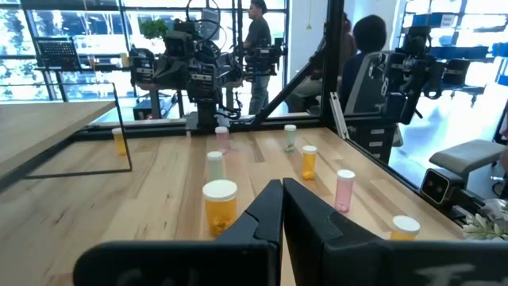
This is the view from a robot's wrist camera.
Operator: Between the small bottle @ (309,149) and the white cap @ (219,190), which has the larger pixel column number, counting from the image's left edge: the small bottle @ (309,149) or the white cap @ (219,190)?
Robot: the small bottle
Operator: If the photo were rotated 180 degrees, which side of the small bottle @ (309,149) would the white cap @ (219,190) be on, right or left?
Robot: right
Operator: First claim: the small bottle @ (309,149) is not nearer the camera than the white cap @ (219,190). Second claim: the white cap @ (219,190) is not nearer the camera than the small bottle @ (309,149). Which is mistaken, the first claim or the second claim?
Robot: the second claim
